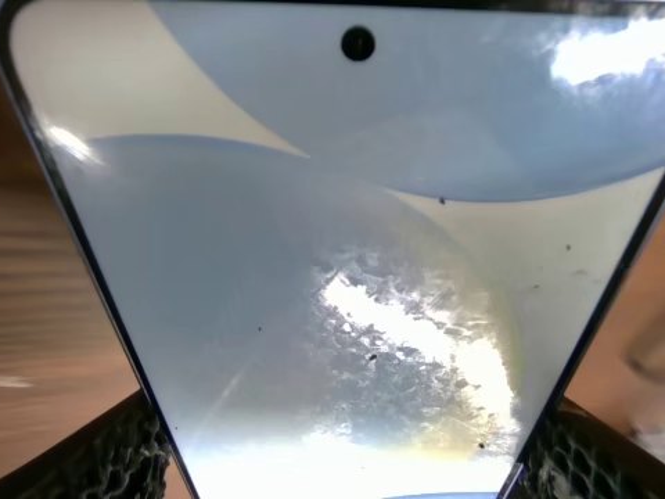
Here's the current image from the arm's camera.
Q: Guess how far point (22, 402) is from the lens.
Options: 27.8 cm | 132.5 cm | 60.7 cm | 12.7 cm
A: 12.7 cm
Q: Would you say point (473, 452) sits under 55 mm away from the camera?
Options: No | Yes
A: No
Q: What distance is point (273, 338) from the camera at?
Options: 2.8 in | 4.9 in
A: 2.8 in
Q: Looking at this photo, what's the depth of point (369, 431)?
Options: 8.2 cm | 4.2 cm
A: 8.2 cm
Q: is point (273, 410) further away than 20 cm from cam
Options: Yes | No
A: No
